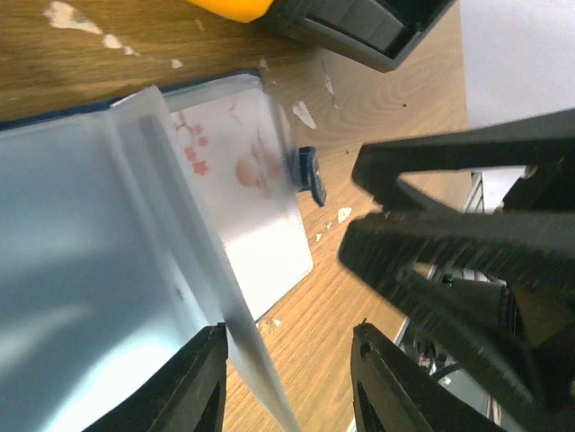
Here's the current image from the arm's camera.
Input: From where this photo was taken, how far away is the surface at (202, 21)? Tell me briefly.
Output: About 0.136 m from the camera.
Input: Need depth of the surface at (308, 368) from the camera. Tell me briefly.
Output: Around 0.202 m.
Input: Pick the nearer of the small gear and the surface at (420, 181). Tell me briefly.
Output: The camera can't see the small gear from here.
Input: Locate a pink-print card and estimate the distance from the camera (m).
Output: (256, 172), 0.150 m
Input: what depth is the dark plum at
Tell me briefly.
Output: I can't spot any dark plum.
